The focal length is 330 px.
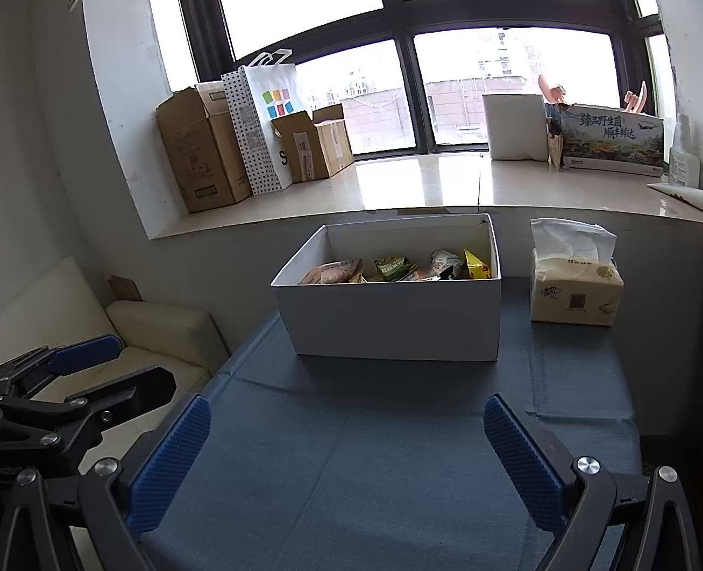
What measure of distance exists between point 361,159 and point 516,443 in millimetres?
1131

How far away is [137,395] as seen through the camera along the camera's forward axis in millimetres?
115

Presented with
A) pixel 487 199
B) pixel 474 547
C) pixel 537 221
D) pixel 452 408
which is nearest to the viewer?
pixel 474 547

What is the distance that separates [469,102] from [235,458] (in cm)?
109.5

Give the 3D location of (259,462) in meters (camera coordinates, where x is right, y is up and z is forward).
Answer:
(-0.104, -0.200, 0.326)

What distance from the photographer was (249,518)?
264 mm

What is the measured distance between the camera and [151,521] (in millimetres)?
58

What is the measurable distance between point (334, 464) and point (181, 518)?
0.630 ft

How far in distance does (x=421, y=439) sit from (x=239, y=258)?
2.022 feet

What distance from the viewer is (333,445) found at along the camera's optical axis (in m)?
0.334

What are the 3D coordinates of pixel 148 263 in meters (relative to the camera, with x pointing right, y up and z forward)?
(-0.674, 0.082, 0.953)

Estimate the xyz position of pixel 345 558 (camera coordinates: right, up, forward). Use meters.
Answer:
(-0.003, -0.239, 0.218)

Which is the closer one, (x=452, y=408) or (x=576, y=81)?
(x=452, y=408)

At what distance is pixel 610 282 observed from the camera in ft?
1.120

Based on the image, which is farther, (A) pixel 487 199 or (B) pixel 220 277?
(B) pixel 220 277

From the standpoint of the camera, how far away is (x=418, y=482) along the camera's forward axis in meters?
0.275

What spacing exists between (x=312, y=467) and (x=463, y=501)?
0.160 m

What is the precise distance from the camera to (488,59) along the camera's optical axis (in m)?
0.785

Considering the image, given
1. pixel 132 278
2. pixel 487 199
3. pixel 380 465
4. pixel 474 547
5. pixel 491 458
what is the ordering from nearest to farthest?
1. pixel 474 547
2. pixel 491 458
3. pixel 380 465
4. pixel 487 199
5. pixel 132 278

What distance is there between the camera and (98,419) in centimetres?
9.4

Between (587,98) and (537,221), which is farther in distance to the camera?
(587,98)

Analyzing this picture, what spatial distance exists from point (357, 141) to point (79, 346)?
3.620 ft

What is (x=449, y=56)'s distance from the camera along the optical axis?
0.825 m
